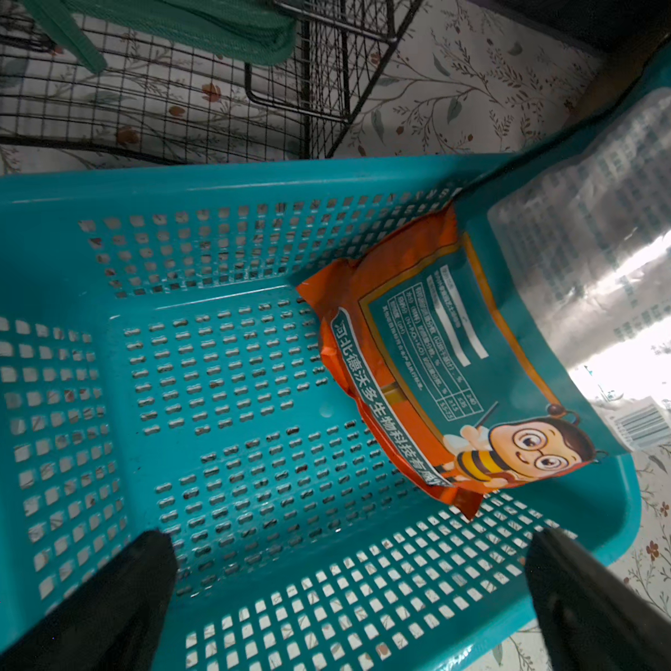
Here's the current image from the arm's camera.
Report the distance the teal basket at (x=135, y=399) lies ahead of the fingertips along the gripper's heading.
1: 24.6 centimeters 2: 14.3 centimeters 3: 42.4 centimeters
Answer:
2
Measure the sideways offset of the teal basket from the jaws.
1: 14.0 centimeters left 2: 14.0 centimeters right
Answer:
1
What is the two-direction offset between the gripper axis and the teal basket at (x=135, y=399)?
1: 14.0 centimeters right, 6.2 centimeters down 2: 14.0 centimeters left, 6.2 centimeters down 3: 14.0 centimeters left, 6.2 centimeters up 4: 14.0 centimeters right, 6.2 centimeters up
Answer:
2
